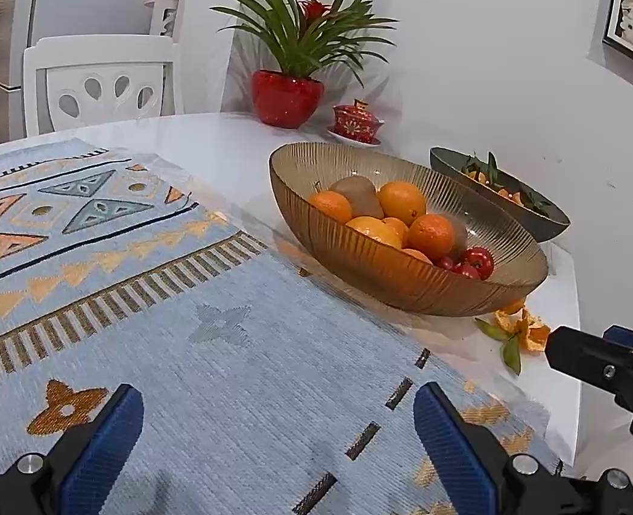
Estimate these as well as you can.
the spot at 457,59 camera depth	64.6 cm
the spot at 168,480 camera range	12.2 cm
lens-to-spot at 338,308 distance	24.8 cm
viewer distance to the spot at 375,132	74.0 cm
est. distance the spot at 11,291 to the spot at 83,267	5.4 cm
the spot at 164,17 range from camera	76.8 cm
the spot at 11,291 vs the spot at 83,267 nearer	The spot at 11,291
